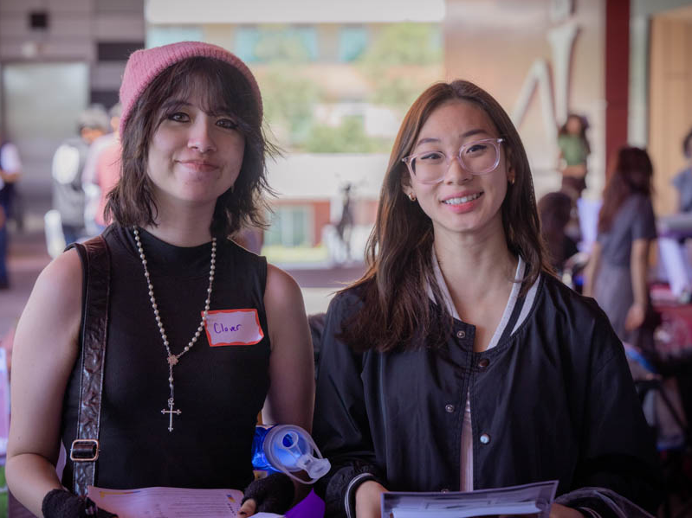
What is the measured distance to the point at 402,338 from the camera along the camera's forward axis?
56.5 inches

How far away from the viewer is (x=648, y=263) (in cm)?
438

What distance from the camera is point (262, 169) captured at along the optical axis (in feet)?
5.24

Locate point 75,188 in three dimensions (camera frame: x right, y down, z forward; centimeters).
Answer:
(-249, -65, 759)

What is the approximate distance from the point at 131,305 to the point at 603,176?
24.9 ft

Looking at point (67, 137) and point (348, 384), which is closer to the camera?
point (348, 384)

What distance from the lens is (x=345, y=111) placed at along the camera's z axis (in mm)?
13880

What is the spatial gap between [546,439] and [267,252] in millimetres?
9678

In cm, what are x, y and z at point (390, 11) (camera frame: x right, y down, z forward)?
(71, -399, 1341)

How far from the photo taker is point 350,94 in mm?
14034

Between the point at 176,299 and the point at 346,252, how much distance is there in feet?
30.7

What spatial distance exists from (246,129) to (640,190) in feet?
10.7

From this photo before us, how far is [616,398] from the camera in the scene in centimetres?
137

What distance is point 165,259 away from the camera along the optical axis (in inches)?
57.8

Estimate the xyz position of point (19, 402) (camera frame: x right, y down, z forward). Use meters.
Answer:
(-0.54, 0.24, 1.36)

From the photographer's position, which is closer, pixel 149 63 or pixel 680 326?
pixel 149 63

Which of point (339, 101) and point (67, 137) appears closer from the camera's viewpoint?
point (67, 137)

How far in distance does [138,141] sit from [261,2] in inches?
480

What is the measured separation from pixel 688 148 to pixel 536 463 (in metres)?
5.56

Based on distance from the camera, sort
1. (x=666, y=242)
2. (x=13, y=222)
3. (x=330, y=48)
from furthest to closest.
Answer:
(x=330, y=48) → (x=13, y=222) → (x=666, y=242)

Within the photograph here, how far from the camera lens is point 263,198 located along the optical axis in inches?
66.6

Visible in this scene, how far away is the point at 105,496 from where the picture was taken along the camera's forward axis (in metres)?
1.28

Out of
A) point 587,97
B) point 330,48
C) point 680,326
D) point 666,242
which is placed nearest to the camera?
point 680,326
